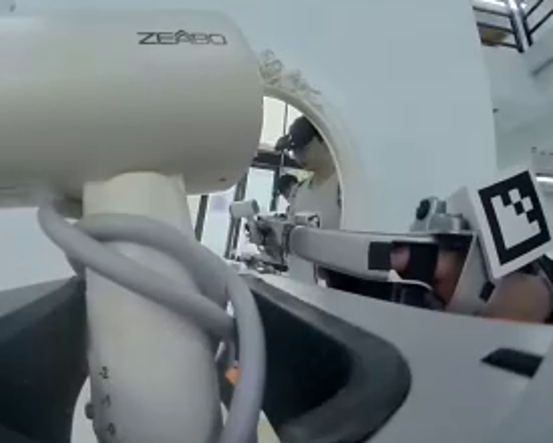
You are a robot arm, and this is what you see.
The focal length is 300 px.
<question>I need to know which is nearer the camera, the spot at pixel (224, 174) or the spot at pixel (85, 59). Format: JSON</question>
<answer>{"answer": "spot at pixel (85, 59)"}</answer>
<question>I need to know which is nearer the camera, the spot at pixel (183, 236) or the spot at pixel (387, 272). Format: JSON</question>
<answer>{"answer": "spot at pixel (183, 236)"}</answer>
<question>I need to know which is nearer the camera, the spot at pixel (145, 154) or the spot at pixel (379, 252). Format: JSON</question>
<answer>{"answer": "spot at pixel (145, 154)"}</answer>
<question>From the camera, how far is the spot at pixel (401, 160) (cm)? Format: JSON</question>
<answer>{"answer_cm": 78.2}</answer>
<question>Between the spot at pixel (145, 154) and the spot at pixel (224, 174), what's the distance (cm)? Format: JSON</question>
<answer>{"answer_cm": 3.3}</answer>
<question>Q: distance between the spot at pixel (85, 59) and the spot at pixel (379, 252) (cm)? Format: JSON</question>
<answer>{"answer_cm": 21.2}</answer>
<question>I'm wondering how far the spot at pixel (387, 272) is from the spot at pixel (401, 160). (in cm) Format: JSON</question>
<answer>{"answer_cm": 63.2}</answer>
